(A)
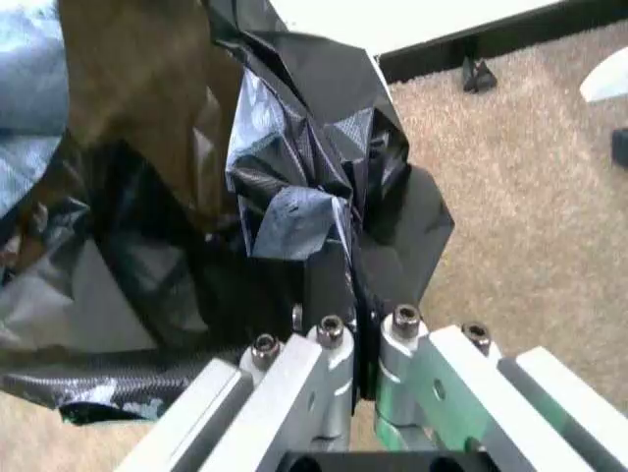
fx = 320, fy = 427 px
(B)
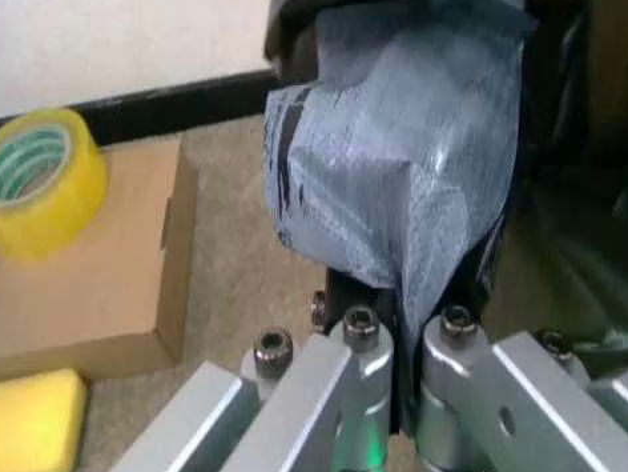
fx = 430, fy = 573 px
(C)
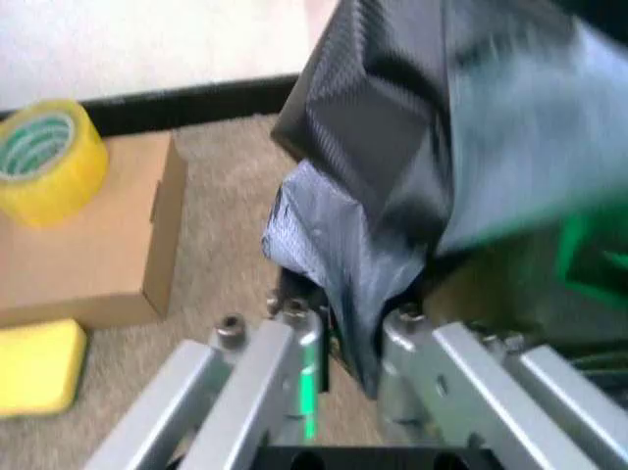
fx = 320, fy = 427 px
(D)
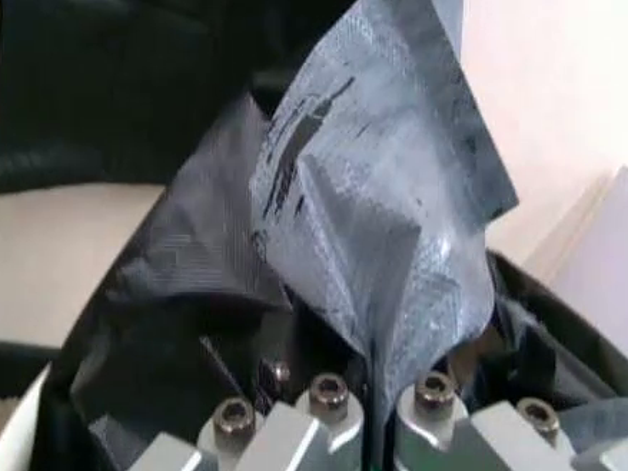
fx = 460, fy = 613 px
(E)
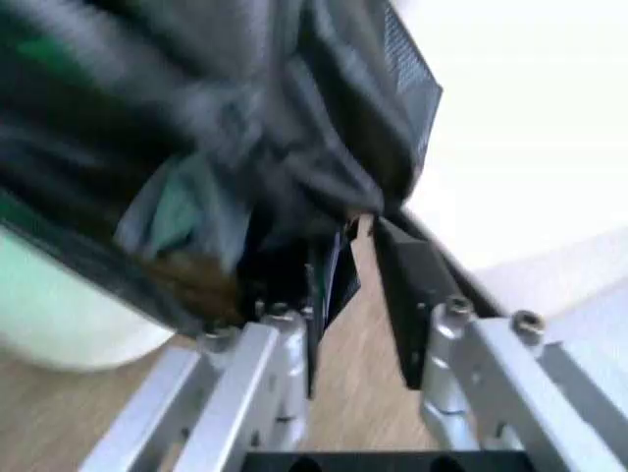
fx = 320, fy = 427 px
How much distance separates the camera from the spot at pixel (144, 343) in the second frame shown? Along the camera's viewing axis, the spot at pixel (144, 343) in the second frame shown is 0.408m out.
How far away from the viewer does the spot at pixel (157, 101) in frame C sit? Measured from the camera, the spot at pixel (157, 101) in frame C is 0.509m away.
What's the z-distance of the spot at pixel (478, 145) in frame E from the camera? The distance between the lens and the spot at pixel (478, 145) in frame E is 0.429m.
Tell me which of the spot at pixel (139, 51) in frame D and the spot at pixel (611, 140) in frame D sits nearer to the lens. For the spot at pixel (139, 51) in frame D versus the spot at pixel (611, 140) in frame D, closer to the camera is the spot at pixel (139, 51) in frame D.
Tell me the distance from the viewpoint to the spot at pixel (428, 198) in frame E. Judging by eye, the spot at pixel (428, 198) in frame E is 0.485m from the camera.
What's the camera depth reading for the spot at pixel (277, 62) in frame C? From the lens, the spot at pixel (277, 62) in frame C is about 0.491m away.
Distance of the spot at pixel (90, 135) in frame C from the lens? The spot at pixel (90, 135) in frame C is at a depth of 0.394m.
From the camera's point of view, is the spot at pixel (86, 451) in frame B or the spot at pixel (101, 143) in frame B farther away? When the spot at pixel (101, 143) in frame B and the spot at pixel (86, 451) in frame B are compared by camera distance, the farther is the spot at pixel (101, 143) in frame B.
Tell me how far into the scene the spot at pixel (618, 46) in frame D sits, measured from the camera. In camera coordinates, the spot at pixel (618, 46) in frame D has a depth of 0.556m.
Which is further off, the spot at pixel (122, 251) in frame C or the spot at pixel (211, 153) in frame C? Of the two, the spot at pixel (122, 251) in frame C and the spot at pixel (211, 153) in frame C, the farther is the spot at pixel (211, 153) in frame C.
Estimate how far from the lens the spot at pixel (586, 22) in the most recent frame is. From the lens, the spot at pixel (586, 22) in the most recent frame is about 0.337m away.
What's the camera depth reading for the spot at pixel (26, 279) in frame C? The depth of the spot at pixel (26, 279) in frame C is 0.342m.
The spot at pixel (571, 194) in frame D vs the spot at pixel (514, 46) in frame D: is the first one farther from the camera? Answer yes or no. Yes
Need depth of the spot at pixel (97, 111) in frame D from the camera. The camera sees the spot at pixel (97, 111) in frame D at a depth of 0.326m.
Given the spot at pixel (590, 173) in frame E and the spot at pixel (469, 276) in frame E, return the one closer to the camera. Between the spot at pixel (590, 173) in frame E and the spot at pixel (469, 276) in frame E, the one more in the foreground is the spot at pixel (590, 173) in frame E.
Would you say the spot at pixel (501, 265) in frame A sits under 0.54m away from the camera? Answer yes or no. Yes
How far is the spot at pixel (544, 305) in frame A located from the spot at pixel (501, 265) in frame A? A straight line from the spot at pixel (544, 305) in frame A to the spot at pixel (501, 265) in frame A would be 0.060m long.
